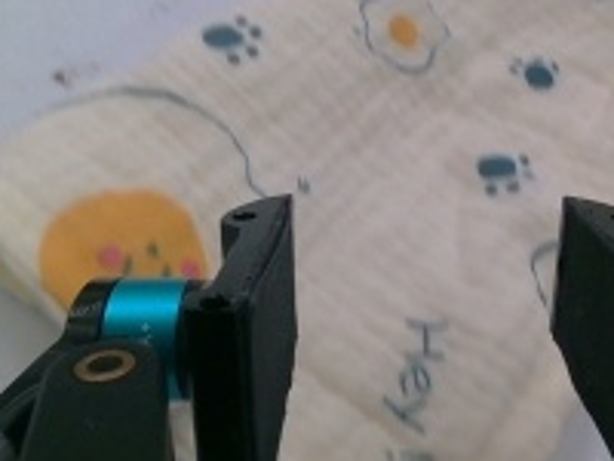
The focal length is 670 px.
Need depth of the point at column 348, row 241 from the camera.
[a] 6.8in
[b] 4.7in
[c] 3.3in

a

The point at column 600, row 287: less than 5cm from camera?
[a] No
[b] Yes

a

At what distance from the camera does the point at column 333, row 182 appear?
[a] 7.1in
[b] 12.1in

a

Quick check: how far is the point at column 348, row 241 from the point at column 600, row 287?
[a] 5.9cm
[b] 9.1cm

b

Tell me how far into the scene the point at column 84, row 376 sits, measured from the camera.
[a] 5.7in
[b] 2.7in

b

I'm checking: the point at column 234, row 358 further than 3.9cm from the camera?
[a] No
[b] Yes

b

